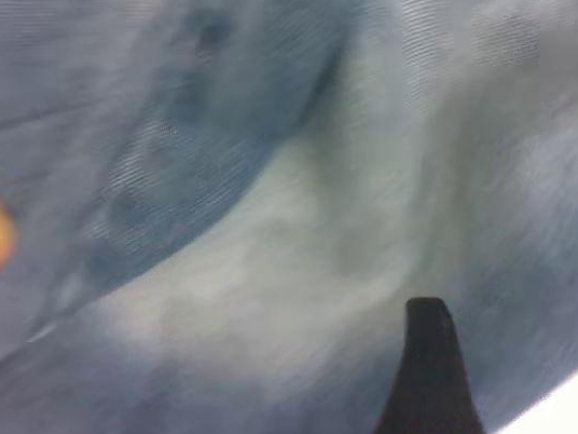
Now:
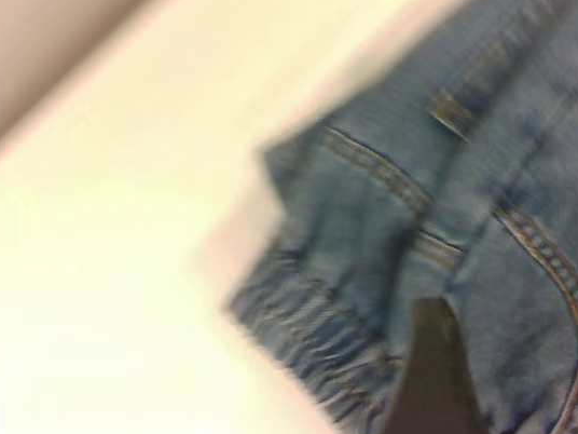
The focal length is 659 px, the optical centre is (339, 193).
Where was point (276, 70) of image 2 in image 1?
out of view
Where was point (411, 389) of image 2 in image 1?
on the gripper
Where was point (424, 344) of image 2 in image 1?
on the gripper
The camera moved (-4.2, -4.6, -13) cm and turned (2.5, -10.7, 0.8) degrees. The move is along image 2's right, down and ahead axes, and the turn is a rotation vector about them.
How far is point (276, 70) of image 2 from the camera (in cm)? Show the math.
In image 1: out of view, so can't triangulate
Estimated depth ≈ 34.1 cm
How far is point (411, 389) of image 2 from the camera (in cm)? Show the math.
In image 1: it moves with the camera, so can't triangulate
Estimated depth ≈ 9.4 cm
